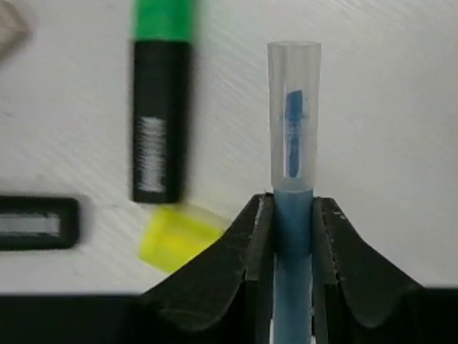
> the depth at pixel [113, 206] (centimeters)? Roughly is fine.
26 cm.
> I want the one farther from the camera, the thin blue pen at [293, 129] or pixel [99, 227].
Pixel [99, 227] sits farther back.
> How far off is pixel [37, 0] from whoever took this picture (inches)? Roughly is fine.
About 10 in.
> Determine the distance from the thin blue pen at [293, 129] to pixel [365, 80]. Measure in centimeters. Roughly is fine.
10 cm or so.
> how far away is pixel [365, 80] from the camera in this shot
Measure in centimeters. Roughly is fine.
Roughly 23 cm from the viewpoint.
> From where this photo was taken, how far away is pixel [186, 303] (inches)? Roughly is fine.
Close to 3 in.
